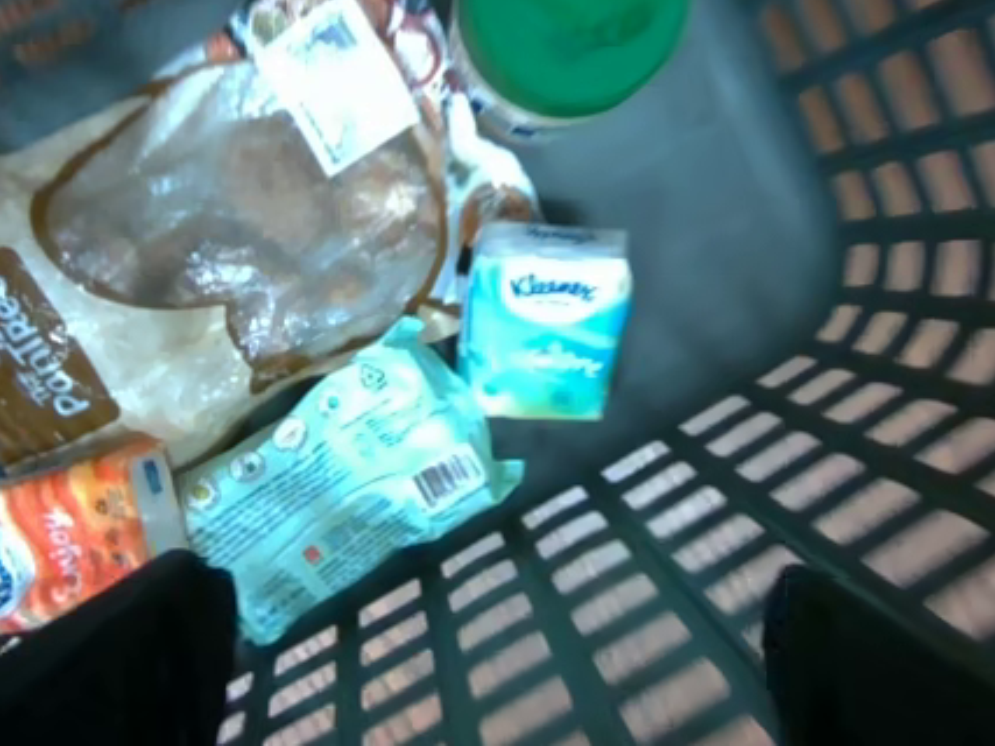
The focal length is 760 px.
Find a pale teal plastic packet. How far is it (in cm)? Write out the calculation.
Position in the image: (353, 493)
Opposite edges: (288, 414), (386, 556)
Span in pixels = sqrt((386 - 288)^2 + (556 - 414)^2) = 173 px
Real span ≈ 6.6 cm
Distance from the camera = focal length * real span / span in pixels = 760 * 6.6 / 173 = 29.0 cm
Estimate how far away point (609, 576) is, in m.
0.243
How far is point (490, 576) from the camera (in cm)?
27.5
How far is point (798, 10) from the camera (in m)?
0.270
